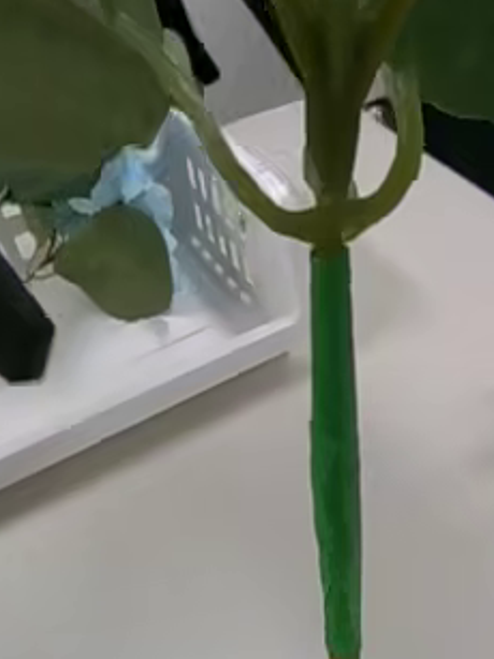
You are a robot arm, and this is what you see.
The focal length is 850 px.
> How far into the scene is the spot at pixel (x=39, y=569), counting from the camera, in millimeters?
508 millimeters
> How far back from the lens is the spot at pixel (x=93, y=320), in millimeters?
675 millimeters
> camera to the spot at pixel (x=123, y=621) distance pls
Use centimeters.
46.8 centimeters
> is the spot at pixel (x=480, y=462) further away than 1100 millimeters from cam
nope
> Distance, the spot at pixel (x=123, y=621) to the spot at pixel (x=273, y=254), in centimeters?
24.9 centimeters
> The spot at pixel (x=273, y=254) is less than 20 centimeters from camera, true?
nope
